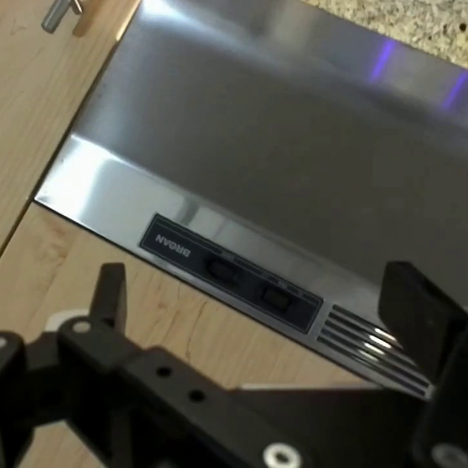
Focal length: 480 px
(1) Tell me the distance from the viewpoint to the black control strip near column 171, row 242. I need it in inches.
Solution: About 14.7 inches
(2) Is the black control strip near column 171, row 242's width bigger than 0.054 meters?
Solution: Nope
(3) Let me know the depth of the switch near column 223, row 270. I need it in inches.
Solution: About 14.3 inches
